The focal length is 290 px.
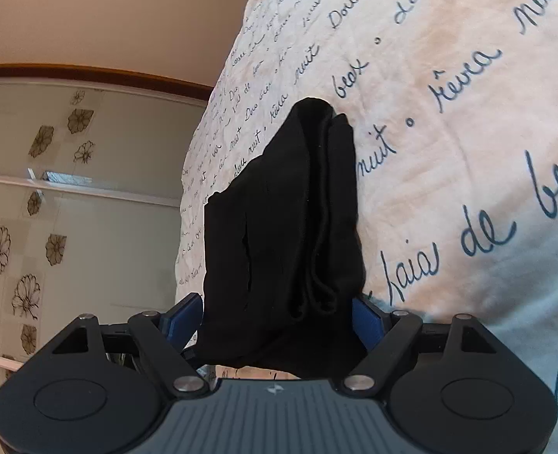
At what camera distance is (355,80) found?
0.165 meters

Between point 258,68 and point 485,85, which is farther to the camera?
point 258,68

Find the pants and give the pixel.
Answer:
(298, 218)

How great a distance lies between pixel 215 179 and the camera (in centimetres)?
50.0

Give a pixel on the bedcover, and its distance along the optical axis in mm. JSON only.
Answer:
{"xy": [453, 133], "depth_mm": 100}

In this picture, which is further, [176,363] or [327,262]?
[327,262]

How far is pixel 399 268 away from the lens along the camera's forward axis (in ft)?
0.400

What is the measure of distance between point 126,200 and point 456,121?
50.16 inches

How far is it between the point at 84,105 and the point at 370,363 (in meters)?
1.771

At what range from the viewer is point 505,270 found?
0.075 meters

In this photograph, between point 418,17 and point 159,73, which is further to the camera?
point 159,73

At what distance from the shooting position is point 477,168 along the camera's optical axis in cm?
8.9

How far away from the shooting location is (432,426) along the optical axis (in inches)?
1.51

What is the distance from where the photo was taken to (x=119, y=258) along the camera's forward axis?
3.367ft

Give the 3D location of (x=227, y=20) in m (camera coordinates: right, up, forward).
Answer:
(-0.262, 1.066, 1.194)

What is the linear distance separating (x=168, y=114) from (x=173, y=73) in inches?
11.45

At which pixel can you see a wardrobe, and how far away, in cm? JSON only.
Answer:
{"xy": [65, 203], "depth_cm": 99.2}

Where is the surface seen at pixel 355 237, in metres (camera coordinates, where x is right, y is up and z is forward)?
(0.041, -0.006, 0.152)

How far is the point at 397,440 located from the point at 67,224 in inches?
50.96

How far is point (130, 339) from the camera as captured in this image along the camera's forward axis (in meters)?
0.077
